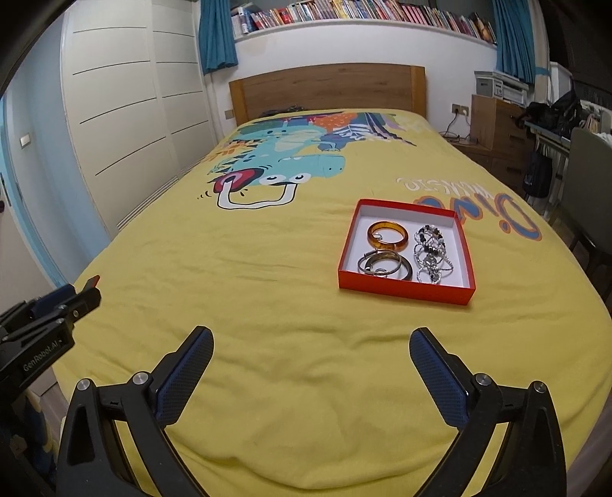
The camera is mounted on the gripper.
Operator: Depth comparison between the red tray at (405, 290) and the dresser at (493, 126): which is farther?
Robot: The dresser.
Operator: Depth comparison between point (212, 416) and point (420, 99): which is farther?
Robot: Point (420, 99).
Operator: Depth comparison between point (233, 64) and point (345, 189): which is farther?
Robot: Point (233, 64).
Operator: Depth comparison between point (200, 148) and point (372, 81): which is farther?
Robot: Point (200, 148).
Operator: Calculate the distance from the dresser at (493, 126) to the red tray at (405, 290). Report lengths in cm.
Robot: 177 cm.
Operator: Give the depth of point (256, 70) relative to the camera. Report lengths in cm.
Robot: 142 cm.
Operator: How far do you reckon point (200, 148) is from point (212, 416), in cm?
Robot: 195 cm.
